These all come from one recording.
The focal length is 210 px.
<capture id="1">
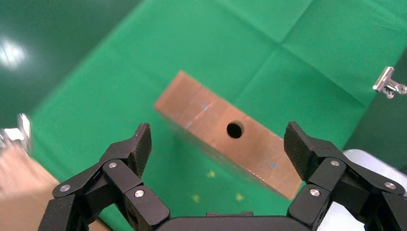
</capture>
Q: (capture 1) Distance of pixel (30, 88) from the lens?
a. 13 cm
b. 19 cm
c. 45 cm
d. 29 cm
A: c
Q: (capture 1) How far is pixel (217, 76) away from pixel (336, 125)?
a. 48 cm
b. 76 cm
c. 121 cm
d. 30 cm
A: d
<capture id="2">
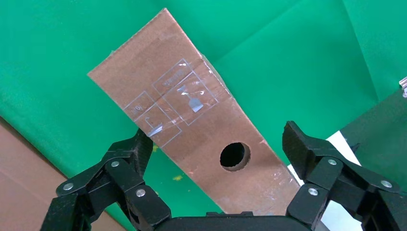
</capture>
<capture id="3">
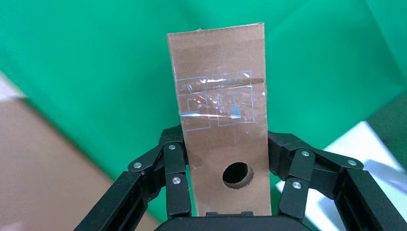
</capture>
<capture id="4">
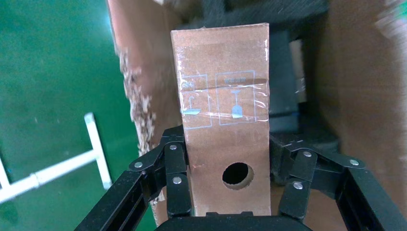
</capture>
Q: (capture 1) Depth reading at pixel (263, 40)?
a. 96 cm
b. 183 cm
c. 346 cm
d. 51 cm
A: d
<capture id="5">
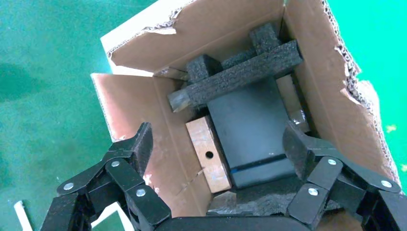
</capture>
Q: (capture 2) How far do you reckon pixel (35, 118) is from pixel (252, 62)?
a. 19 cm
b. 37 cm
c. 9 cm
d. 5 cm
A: b
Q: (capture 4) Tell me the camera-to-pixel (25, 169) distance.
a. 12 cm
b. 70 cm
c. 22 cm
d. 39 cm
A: b
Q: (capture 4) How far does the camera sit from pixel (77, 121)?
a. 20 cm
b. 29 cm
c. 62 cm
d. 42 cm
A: c
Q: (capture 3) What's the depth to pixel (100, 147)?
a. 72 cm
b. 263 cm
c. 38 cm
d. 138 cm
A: c
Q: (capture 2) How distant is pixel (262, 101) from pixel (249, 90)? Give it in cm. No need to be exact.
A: 3 cm
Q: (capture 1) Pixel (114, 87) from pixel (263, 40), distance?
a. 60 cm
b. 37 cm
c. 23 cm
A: b
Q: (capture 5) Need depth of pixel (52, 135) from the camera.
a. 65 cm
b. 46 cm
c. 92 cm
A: a
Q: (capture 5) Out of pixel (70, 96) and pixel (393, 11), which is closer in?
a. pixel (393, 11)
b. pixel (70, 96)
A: a
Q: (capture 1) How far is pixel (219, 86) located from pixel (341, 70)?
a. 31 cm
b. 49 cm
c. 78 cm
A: a
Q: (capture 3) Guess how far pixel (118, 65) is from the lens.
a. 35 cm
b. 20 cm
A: a
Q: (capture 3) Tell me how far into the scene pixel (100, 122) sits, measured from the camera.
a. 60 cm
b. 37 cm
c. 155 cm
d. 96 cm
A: b
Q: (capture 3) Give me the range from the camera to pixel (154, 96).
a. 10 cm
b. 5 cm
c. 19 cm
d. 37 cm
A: d
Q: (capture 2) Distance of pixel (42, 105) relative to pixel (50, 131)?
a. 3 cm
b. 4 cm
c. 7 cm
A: b
